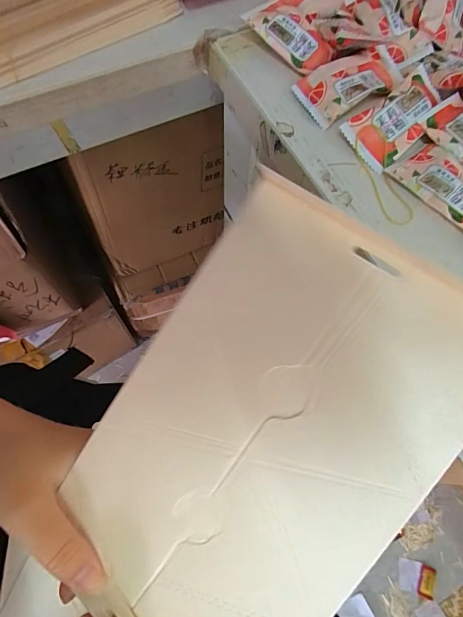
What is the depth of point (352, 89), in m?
0.251
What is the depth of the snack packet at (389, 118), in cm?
24.9
